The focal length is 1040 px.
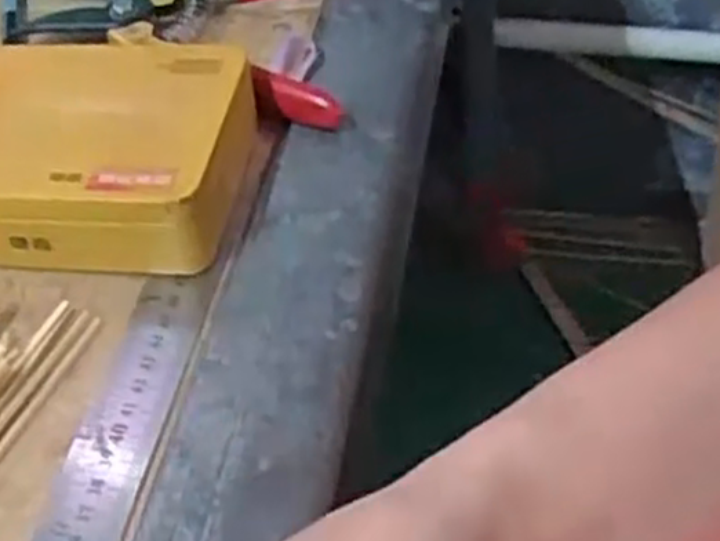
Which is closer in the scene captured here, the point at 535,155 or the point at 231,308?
the point at 231,308

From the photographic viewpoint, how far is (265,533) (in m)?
0.318

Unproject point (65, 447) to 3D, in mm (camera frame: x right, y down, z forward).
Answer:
(-98, 59, 345)

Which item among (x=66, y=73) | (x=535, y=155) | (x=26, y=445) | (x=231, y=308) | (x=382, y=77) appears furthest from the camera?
(x=535, y=155)

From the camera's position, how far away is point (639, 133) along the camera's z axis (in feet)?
4.080

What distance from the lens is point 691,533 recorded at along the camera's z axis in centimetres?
29.1

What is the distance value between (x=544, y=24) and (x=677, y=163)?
0.271 meters

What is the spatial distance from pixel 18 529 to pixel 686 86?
1.050 metres

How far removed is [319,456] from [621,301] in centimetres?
107.9

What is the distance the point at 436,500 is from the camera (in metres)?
0.241

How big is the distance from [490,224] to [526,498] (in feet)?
3.441

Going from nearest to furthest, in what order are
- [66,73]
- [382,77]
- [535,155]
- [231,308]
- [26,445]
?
[26,445], [231,308], [66,73], [382,77], [535,155]

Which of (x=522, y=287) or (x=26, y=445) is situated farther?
(x=522, y=287)

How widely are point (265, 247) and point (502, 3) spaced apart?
764 mm

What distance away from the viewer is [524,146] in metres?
1.226

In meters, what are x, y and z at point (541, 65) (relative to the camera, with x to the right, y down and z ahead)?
(0.198, -0.225, 1.153)

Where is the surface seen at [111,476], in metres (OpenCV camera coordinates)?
(-0.079, 0.065, 0.334)

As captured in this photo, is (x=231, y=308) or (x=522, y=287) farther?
(x=522, y=287)

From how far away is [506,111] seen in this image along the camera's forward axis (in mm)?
1185

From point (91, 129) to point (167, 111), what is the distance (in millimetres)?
32

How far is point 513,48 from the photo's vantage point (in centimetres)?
112.4

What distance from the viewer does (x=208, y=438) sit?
34.1 centimetres

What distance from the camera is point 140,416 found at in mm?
352
